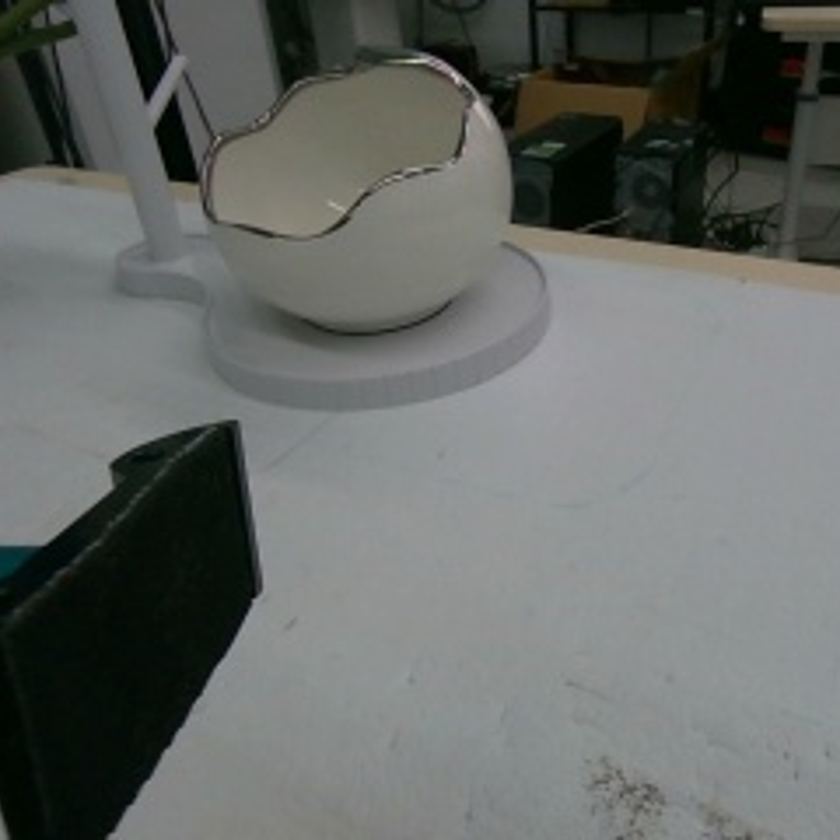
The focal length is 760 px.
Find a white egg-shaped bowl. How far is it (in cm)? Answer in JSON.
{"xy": [379, 113], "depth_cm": 36.3}
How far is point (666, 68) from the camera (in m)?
2.589
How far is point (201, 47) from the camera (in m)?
2.095
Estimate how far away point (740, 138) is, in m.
2.744
